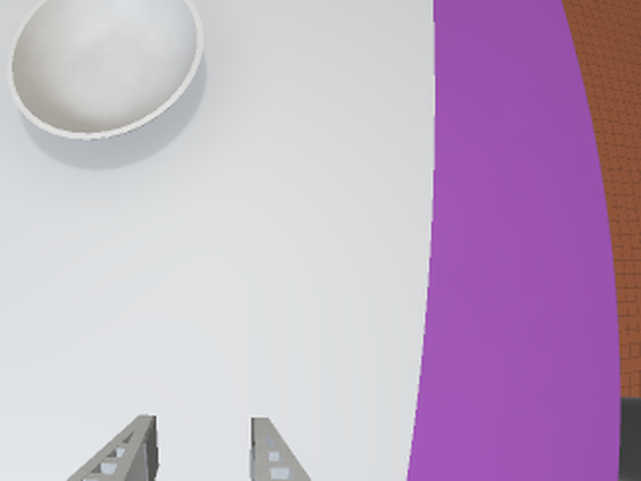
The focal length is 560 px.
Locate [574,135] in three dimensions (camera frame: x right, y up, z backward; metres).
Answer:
(0.149, 0.061, -0.298)

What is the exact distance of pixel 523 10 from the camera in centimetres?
31.4

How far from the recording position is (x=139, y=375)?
238mm

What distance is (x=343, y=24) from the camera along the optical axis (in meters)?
0.29

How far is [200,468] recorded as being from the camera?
232 millimetres

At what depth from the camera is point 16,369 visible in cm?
23.0

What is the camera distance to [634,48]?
3.827 ft

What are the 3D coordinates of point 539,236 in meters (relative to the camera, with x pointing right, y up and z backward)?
(0.116, 0.003, -0.280)

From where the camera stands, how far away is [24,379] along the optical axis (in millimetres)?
229

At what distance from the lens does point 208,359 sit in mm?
244
